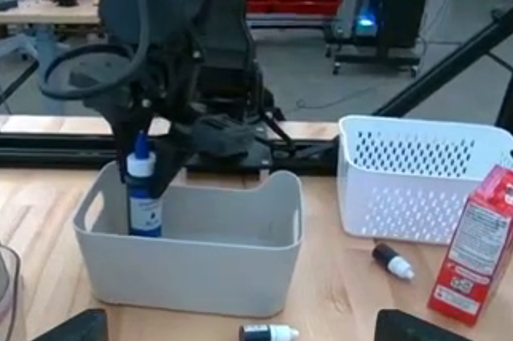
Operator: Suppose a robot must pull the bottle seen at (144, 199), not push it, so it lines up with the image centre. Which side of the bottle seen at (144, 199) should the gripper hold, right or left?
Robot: right
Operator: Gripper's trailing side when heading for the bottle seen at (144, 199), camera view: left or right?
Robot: right
